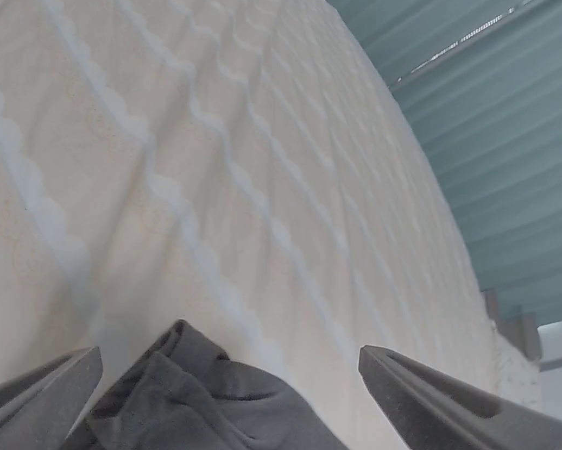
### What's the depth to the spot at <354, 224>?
About 35.8 centimeters.

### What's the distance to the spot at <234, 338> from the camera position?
About 17.9 centimeters.

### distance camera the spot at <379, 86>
About 86.8 centimeters.

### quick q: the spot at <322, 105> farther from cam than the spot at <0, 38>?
Yes.

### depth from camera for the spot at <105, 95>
About 16.0 centimeters.

